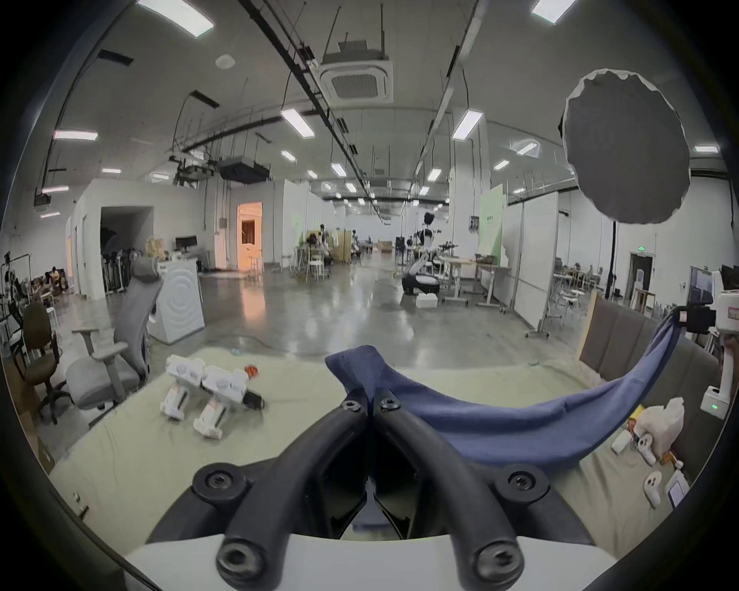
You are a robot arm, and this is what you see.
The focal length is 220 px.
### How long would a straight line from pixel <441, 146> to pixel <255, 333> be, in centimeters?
662.7 cm.

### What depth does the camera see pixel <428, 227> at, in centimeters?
392.0 cm.

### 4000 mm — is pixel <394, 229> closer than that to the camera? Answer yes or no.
No.

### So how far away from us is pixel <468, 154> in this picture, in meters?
4.719 m.

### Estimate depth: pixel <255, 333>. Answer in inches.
86.4 in.

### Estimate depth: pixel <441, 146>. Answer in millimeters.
5217 mm.

